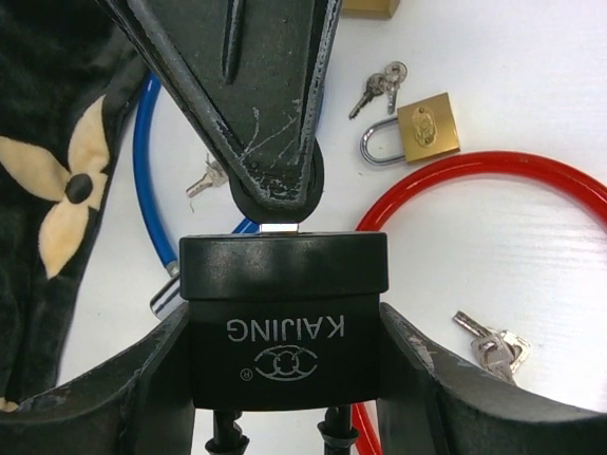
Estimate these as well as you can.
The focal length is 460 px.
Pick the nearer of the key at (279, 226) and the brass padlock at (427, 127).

The key.

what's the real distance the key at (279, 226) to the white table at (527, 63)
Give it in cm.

21.5 centimetres.

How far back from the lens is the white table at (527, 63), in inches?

10.2 inches.

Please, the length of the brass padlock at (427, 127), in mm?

58 millimetres.

